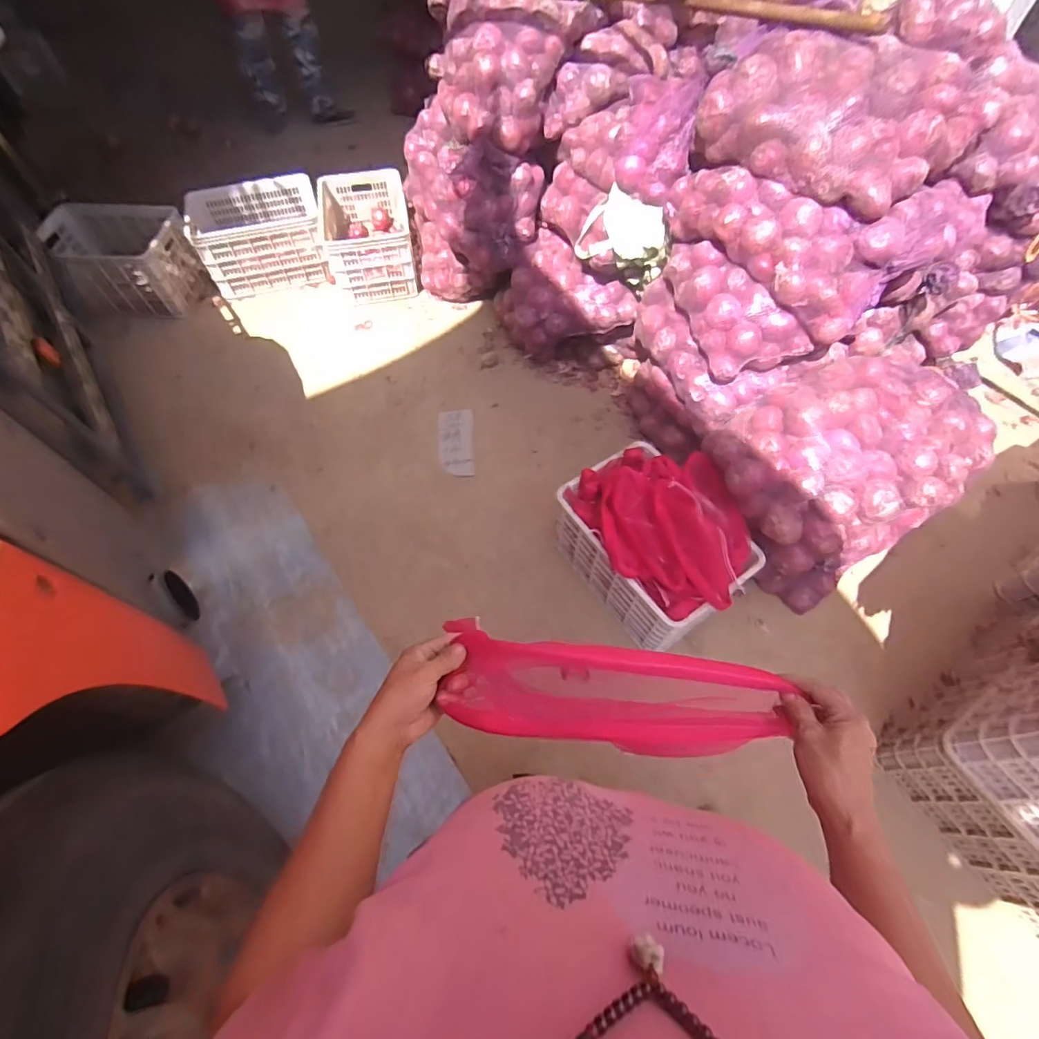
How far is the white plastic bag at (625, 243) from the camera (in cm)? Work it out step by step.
Edges: (588, 213), (666, 262)
Real size: about 30.1 cm
Size in the image = sqrt((666 - 588)^2 + (262 - 213)^2) = 92 px
Focal length: about 500 px
Depth = focal length * real size / size in the image = 500 * 30.1 / 92 = 163.6 cm
